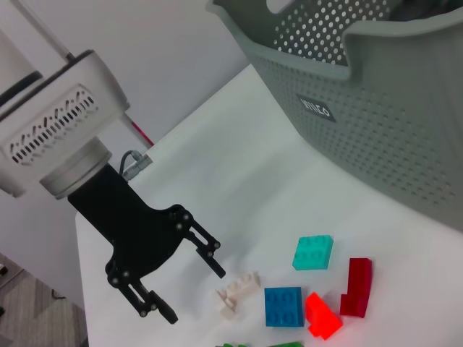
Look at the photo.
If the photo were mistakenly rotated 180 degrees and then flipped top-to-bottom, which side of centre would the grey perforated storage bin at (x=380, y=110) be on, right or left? left
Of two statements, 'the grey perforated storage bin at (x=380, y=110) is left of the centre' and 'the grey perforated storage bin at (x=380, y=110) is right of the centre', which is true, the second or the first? the second
